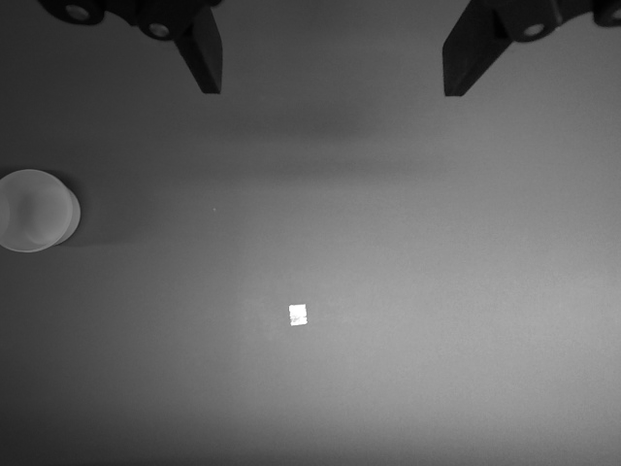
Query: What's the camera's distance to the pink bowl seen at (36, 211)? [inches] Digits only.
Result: 22.5
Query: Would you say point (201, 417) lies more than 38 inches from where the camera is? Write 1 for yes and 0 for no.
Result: 0
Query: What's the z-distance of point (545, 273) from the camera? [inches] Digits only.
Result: 23.7
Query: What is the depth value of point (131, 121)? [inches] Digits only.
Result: 23.5
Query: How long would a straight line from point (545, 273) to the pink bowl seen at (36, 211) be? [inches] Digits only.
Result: 31.7
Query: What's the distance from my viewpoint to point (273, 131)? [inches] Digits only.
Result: 23.8
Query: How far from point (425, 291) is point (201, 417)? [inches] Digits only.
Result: 15.5
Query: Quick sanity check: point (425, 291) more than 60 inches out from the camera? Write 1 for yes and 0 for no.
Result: 0
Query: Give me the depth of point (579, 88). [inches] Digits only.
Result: 24.9
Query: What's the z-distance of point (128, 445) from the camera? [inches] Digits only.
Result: 21.9
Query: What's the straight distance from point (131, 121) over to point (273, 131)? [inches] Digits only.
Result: 9.0
